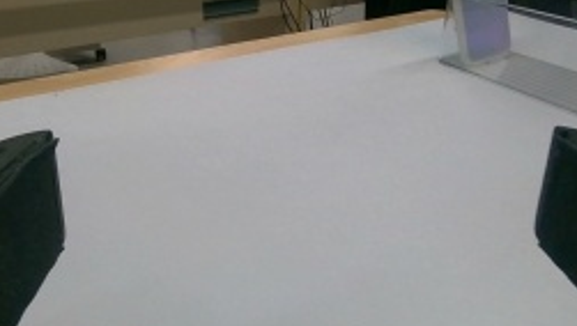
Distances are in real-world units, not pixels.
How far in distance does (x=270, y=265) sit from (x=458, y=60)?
1.125ft

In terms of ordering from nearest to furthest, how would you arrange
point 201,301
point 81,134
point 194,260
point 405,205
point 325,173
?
point 201,301, point 194,260, point 405,205, point 325,173, point 81,134

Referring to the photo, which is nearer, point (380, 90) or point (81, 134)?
point (81, 134)

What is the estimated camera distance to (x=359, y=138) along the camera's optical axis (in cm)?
36.7

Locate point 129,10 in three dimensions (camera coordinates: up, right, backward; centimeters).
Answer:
(46.2, -48.0, -144.0)

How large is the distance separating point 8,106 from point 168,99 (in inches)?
5.15

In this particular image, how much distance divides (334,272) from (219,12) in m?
1.487

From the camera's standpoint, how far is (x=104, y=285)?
23.2 cm

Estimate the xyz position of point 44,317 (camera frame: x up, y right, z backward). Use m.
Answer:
(-0.067, -0.106, -0.214)

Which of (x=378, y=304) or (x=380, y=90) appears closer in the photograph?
(x=378, y=304)

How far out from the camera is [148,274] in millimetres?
240

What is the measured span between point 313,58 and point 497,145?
214 mm

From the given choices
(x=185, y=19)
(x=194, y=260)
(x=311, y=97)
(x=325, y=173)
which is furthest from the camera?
(x=185, y=19)

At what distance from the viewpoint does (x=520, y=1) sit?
1.661ft

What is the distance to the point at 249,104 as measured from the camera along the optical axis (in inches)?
16.24

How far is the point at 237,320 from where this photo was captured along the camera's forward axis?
0.722ft

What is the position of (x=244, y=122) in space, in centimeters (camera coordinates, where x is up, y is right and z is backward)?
(3.1, -3.4, -38.2)

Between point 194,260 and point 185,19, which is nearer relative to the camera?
point 194,260

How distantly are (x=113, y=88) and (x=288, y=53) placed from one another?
7.33 inches

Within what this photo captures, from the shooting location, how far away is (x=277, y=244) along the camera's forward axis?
263mm

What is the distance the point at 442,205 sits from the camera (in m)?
0.300

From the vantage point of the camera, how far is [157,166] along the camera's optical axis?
1.058 ft

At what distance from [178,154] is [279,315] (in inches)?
5.99
